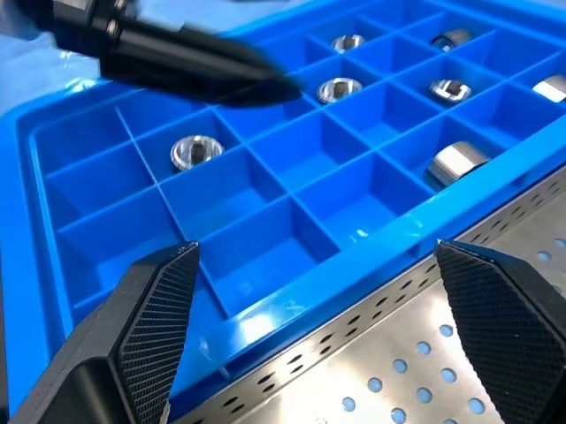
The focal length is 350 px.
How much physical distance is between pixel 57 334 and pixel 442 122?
224 mm

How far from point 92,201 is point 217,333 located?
0.15 metres

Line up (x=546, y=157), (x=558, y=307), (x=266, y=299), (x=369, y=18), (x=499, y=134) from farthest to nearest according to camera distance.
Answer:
(x=369, y=18) > (x=499, y=134) > (x=546, y=157) > (x=266, y=299) > (x=558, y=307)

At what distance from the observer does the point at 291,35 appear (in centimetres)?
28.6

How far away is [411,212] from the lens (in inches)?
5.70

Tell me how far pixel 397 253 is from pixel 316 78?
17.4cm

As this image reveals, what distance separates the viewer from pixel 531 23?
0.788ft

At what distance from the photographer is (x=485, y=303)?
7.9 centimetres

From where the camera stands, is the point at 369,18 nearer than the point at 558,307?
No

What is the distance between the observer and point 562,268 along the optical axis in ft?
0.62

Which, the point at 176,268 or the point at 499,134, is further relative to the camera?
the point at 499,134

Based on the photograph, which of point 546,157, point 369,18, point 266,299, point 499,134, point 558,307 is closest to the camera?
point 558,307

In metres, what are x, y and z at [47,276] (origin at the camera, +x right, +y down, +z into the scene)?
(-0.097, 0.027, 0.145)

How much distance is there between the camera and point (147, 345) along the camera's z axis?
0.07 m

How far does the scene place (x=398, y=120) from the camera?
24.4 centimetres

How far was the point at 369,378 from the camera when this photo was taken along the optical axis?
0.17 m

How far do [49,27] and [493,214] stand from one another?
208mm

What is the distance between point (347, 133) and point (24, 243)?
0.576ft

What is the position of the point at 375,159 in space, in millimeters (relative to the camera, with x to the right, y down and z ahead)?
(55, -29, 199)

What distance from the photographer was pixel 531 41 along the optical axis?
0.24m

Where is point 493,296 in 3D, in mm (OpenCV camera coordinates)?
(48, 19, 77)

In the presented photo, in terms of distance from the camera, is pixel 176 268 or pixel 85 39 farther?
pixel 85 39

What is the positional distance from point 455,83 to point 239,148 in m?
0.16
